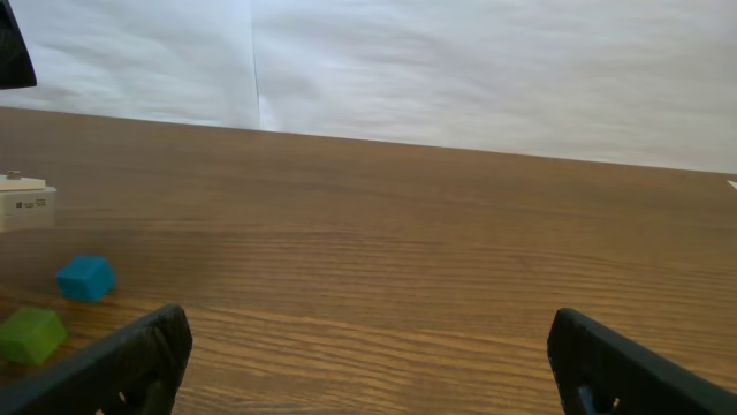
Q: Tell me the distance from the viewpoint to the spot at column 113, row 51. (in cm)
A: 59.1 cm
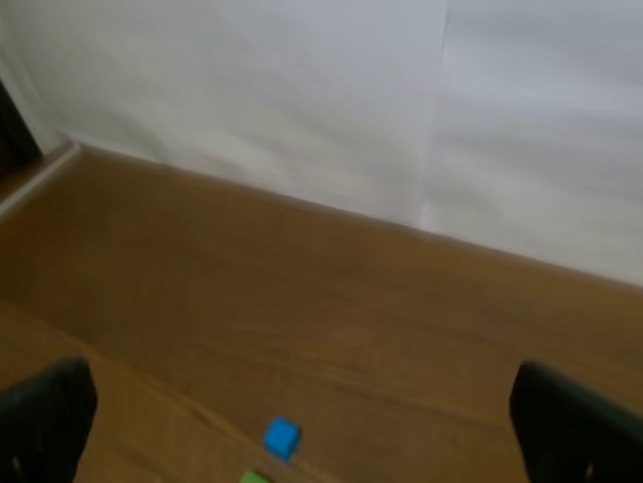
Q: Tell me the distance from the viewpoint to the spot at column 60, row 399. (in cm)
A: 8.3 cm
